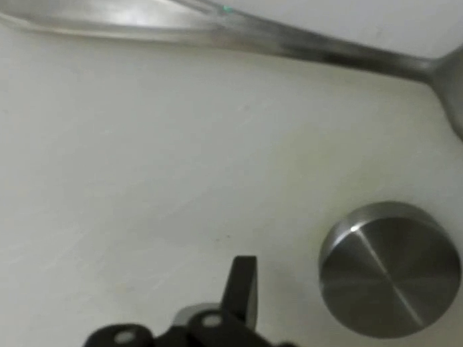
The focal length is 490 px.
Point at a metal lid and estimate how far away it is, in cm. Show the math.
Location: (389, 255)
Endpoints: (328, 307), (445, 234)
Span in pixels = √((445 − 328)² + (307 − 234)²) = 138 px
True span ≈ 4.3 cm
Distance from the camera = focal length × true span ÷ span in pixels = 490 × 4.3 ÷ 138 = 15.3 cm
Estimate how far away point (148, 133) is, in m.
0.15
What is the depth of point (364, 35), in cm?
14.1
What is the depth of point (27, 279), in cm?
17.2
